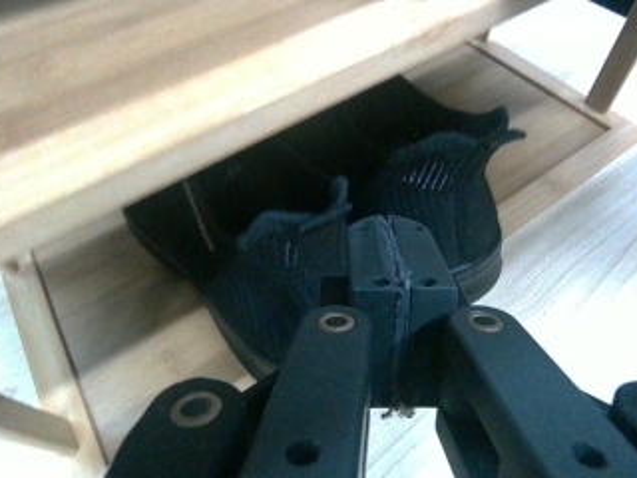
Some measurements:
In camera coordinates, the spot at (419, 385) has a depth of 8.1 cm.
The real-world distance between the spot at (478, 325) and the spot at (88, 305) is approximately 27.9 cm.
Measured from the camera, the farther of the spot at (18, 174) and the spot at (156, 435) is the spot at (18, 174).
Of the pair the spot at (478, 325) and the spot at (446, 190), the one farther out is the spot at (446, 190).
The spot at (74, 379) appears at a camera distance of 25.6 cm.
The range from the camera to the spot at (88, 305) is 28.6 cm.
distance from the spot at (419, 385) to the spot at (74, 379) is roughly 24.2 cm
